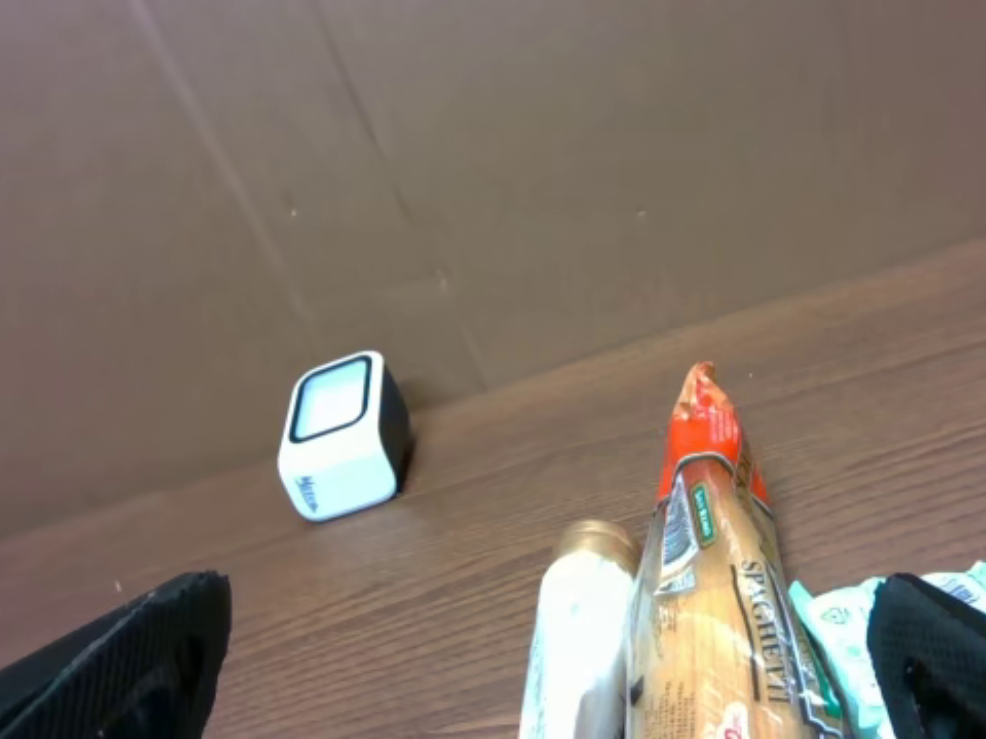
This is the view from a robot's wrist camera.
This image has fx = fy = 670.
how wide would u say the white barcode scanner is
I need it in millimeters. Number only. 113
